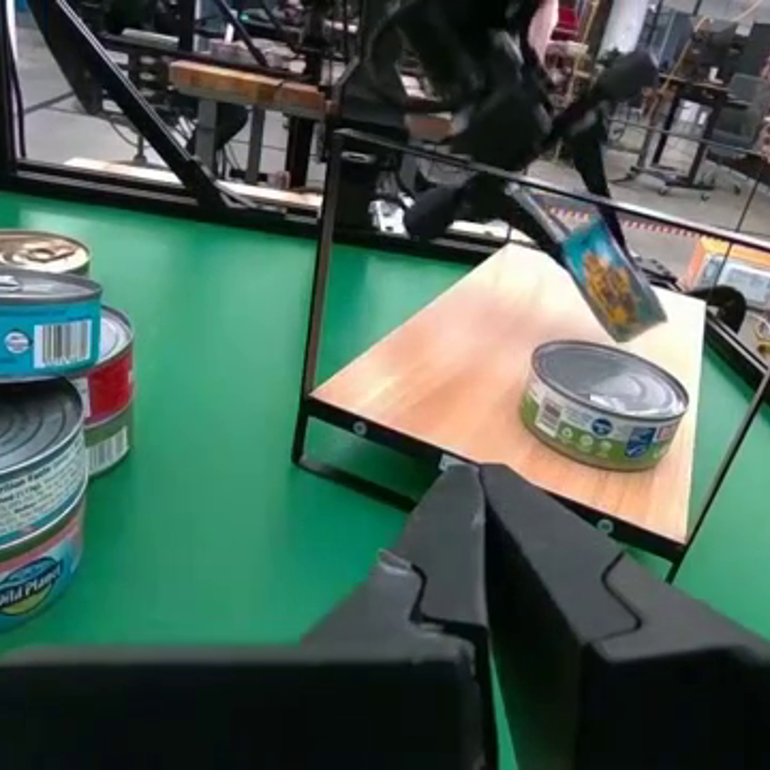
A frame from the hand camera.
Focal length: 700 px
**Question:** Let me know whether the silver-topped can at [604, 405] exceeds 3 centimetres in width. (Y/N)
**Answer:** Y

